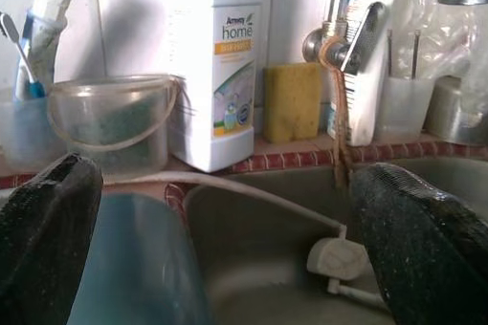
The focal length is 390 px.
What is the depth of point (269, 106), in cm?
45.4
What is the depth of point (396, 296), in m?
0.081
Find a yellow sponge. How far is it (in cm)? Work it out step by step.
Pixel: (293, 86)
Opposite edges: (291, 141), (293, 64)
Apparent size = √((293 - 291)² + (141 - 64)²) = 77 px
Actual size ≈ 9.2 cm
Depth = focal length × actual size / apparent size = 390 × 9.2 / 77 = 46.6 cm
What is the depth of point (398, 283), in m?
0.081
